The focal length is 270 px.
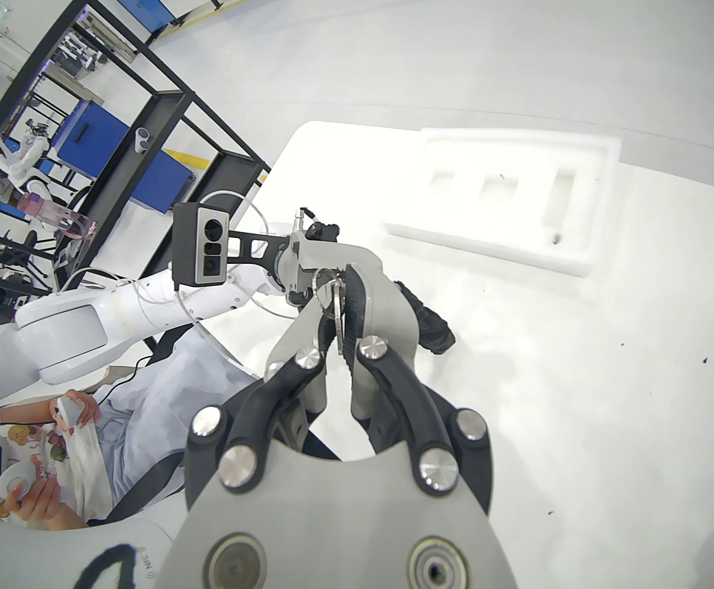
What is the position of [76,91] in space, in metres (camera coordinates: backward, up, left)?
(-3.759, 3.103, 4.297)

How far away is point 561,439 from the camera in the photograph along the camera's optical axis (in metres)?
0.306

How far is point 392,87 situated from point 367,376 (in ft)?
5.933

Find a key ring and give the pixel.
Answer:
(323, 283)

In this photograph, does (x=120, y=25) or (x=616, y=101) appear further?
(x=616, y=101)

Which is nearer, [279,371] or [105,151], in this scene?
[279,371]

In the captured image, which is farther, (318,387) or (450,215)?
(450,215)

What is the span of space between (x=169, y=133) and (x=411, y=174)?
2.704ft

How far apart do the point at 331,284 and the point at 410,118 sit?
4.981 ft

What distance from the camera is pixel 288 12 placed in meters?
2.417

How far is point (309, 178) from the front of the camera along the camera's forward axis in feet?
2.134

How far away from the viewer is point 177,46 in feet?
11.977

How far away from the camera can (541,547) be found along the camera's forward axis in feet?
0.914

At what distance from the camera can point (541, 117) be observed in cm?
103.5

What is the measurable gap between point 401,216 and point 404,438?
43.1 centimetres

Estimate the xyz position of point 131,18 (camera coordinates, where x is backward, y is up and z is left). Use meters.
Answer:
(-3.843, 4.439, 3.542)

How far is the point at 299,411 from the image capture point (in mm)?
81

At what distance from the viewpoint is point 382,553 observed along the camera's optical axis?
4.5cm
